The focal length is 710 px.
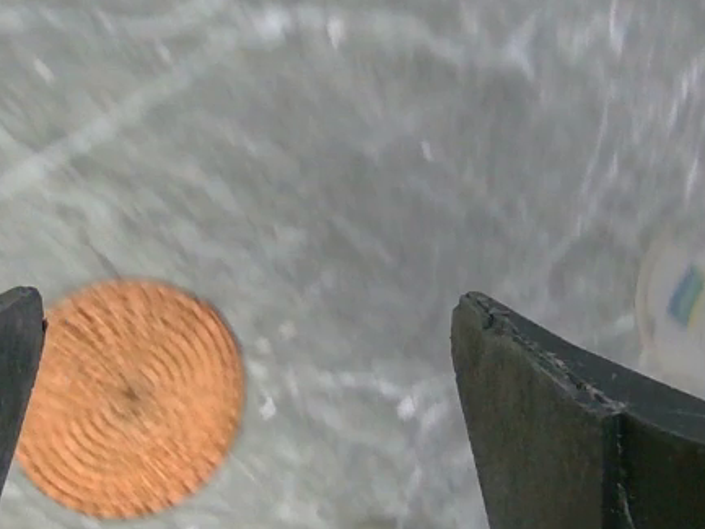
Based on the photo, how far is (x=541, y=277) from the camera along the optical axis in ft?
1.332

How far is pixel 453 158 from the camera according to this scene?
378 millimetres

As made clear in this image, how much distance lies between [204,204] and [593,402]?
0.851 feet

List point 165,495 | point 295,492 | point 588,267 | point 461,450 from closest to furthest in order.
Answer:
point 165,495
point 295,492
point 461,450
point 588,267

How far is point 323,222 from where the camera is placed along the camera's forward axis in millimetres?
350

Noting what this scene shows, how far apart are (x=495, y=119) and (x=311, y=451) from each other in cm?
19.9

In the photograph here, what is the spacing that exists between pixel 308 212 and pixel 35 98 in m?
0.137

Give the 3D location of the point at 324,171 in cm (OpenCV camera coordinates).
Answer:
(-1.4, -4.6, 34.9)

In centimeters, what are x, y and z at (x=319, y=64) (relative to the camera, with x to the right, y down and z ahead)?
(-1.6, -9.9, 34.3)

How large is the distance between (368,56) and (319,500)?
22.4 cm

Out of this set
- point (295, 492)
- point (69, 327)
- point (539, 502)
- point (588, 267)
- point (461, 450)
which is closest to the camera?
point (539, 502)

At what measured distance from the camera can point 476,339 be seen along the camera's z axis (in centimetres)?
13.3

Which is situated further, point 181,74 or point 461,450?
point 461,450

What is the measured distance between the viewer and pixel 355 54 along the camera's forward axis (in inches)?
13.81

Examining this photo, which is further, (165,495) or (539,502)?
(165,495)

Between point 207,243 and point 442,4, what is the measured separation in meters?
0.176

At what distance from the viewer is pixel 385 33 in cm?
35.6

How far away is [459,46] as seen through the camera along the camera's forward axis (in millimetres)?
374

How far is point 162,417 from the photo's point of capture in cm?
32.2

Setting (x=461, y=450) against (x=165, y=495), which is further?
(x=461, y=450)

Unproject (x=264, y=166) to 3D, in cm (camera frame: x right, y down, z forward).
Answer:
(-4.3, -4.7, 33.6)

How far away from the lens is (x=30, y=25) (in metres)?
0.287

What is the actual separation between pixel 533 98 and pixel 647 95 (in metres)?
0.080
